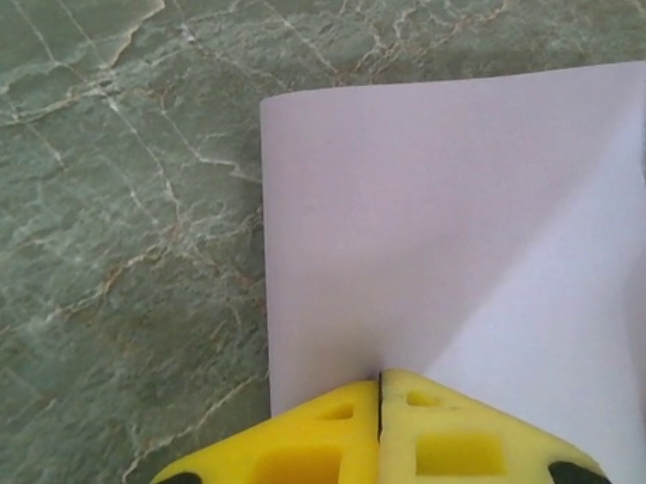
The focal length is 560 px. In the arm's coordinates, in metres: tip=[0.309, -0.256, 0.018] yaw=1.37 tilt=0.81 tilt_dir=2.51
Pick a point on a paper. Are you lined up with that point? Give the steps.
Paper: pixel (463, 238)
Going straight down, the gripper lands at: (377, 400)
Offset right in the image ≈ 0.018 m
Offset up in the image ≈ 0.030 m
Image right, in the arm's axes = (cos(yaw), sin(yaw)) = (cos(1.37), sin(1.37)) = (0.199, 0.980)
Image up, in the arm's axes = (-sin(yaw), cos(yaw)) = (-0.980, 0.199)
Move = offset right * image right + offset up * image up = 0.018 * (0.199, 0.980) + 0.030 * (-0.980, 0.199) = (-0.026, 0.024) m
Goal = tip + move = (0.309, -0.256) + (-0.026, 0.024) = (0.283, -0.232) m
Distance to move = sqrt((-0.026)^2 + 0.024^2) = 0.035 m
Lined up (within 0.02 m)? 0.035 >= 0.02, so no
